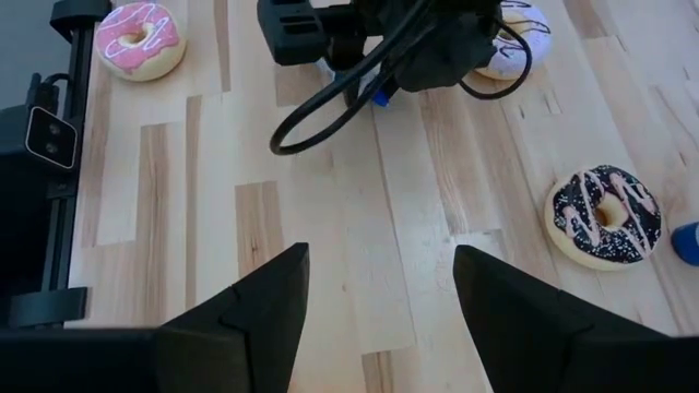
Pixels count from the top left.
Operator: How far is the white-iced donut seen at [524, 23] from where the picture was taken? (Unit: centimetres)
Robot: 32.7 centimetres
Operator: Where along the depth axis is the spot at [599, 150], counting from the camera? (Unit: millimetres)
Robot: 318 millimetres
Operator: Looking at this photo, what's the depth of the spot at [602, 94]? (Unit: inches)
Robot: 13.2 inches
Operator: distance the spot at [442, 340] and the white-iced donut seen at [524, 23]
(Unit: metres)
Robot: 0.293 metres
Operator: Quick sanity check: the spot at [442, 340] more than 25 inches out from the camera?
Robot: No
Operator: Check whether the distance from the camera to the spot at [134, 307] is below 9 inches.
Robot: No
